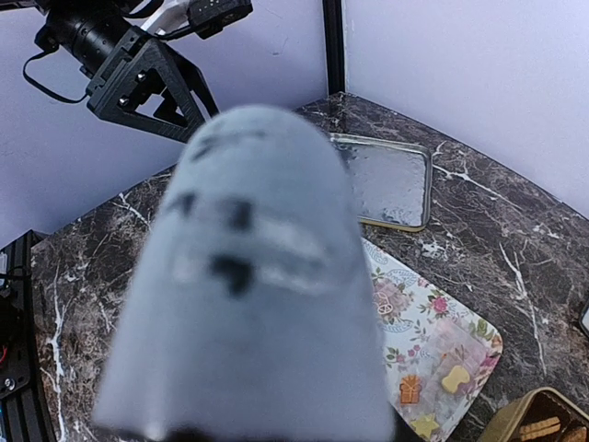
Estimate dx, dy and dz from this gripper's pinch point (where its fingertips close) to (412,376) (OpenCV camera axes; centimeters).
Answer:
(10.9, 8.1, 14.1)

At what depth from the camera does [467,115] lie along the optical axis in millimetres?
472

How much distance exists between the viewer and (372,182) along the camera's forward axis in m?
0.42

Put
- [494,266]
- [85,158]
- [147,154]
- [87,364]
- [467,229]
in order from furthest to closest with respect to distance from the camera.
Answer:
[147,154] → [85,158] → [467,229] → [494,266] → [87,364]

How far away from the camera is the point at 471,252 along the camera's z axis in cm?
32.3

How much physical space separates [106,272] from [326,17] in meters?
0.64

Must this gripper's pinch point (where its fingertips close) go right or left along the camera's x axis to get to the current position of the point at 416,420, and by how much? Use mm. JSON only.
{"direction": "right", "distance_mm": 105}

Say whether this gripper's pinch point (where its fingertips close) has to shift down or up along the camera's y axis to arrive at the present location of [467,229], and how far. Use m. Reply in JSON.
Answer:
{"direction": "up", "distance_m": 0.042}

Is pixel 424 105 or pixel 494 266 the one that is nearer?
pixel 494 266

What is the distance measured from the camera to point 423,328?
0.27 metres

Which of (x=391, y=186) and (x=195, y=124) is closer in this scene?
(x=195, y=124)

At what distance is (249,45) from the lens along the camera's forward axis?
530 millimetres

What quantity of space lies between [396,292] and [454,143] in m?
0.33

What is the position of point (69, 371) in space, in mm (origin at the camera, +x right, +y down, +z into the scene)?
(-238, 164, 263)

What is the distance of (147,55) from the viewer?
0.18 meters

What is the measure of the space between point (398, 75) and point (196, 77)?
0.44 metres

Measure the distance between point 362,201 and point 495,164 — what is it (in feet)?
0.84

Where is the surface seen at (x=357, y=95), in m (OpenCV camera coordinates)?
(0.165, -0.292, 0.676)

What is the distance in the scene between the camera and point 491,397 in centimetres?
20.9

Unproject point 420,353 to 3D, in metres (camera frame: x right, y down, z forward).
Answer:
(0.121, 0.118, 0.250)

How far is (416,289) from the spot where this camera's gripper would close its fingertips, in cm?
24.1

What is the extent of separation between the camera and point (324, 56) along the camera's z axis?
0.64 metres

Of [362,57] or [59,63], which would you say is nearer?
[59,63]

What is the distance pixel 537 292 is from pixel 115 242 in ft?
1.77

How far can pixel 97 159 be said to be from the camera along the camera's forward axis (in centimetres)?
46.9

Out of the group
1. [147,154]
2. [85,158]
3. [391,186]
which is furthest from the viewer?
[147,154]

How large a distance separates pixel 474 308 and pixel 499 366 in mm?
67
